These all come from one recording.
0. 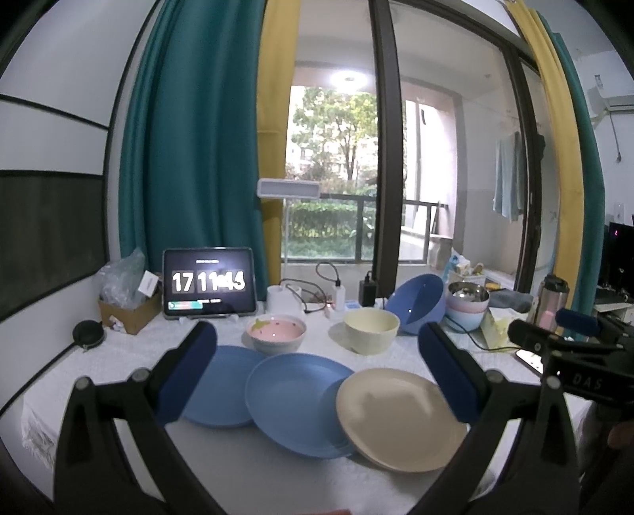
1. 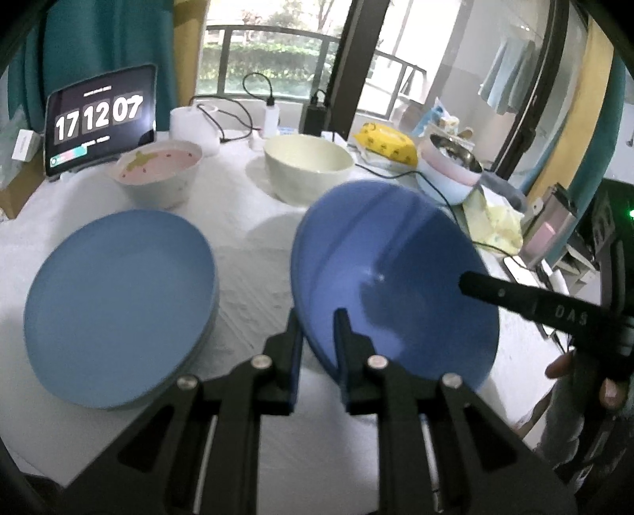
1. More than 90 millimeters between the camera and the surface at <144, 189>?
yes
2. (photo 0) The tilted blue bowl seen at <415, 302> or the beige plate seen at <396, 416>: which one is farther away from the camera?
tilted blue bowl
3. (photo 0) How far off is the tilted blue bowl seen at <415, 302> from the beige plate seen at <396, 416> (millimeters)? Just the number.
370
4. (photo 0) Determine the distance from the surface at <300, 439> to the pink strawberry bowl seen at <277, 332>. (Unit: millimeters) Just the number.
275
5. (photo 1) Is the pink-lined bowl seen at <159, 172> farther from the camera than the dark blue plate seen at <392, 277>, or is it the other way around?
pink-lined bowl
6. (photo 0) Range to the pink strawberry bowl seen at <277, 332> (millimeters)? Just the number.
497
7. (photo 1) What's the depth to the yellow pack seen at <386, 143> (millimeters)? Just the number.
435
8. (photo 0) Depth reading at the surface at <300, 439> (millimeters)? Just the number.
237
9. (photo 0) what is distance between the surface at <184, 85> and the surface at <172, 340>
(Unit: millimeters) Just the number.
661
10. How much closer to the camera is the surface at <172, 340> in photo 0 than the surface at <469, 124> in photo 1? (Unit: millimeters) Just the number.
1372
